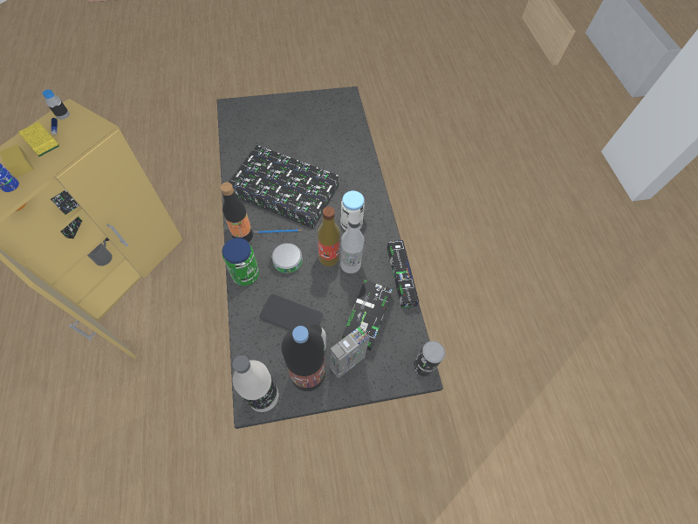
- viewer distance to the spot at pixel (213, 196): 2281 mm
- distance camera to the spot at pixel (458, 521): 1600 mm
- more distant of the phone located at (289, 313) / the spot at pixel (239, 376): the phone located at (289, 313)
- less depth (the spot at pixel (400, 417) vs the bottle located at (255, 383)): the bottle located at (255, 383)
